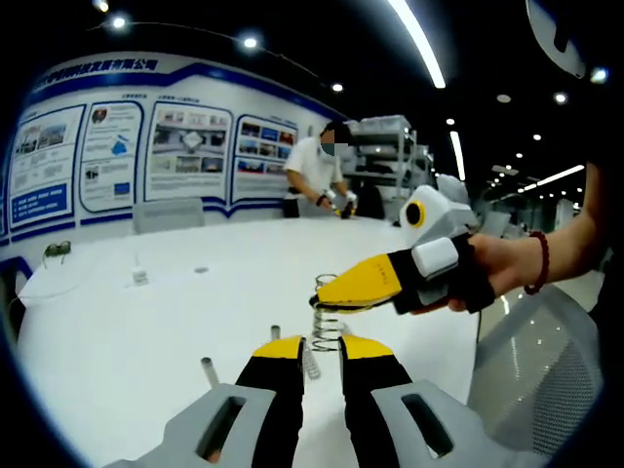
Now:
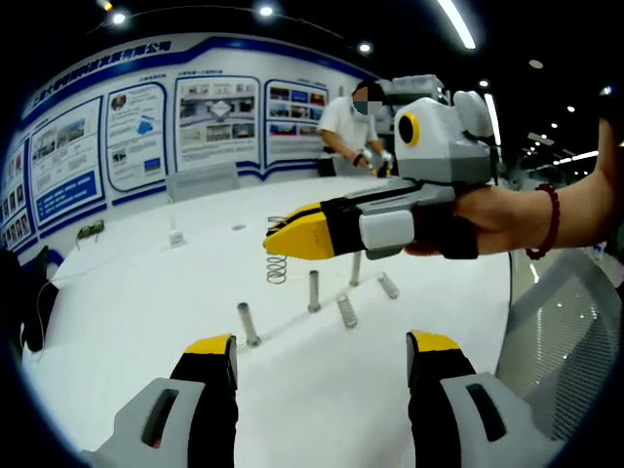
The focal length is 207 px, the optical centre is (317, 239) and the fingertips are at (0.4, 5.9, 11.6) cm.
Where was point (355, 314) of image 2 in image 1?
[317, 366]
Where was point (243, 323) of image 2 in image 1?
[207, 377]
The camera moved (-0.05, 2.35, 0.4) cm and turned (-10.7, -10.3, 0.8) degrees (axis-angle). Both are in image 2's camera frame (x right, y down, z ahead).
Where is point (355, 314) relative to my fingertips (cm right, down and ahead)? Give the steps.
Match in image 1: (317, 366)
Lens distortion: too large to triangulate
Estimated depth ≈ 24.7 cm
Right of the camera ≈ 4.8 cm
Down from the camera ≈ 9.6 cm
From the fingertips = (right, down, depth) − fingertips = (4.8, 9.6, 24.7) − (0.4, 5.9, 11.6) = (4.4, 3.7, 13.1) cm
Would the fingertips close on that exact spot? no
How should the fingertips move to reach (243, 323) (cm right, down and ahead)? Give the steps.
Match in image 1: (207, 377)
Lens distortion: too large to triangulate
Estimated depth ≈ 18.5 cm
Right of the camera ≈ -7.4 cm
Down from the camera ≈ 8.4 cm
From the fingertips = (right, down, depth) − fingertips = (-7.4, 8.4, 18.5) − (0.4, 5.9, 11.6) = (-7.8, 2.5, 6.9) cm
Would the fingertips close on that exact spot? no
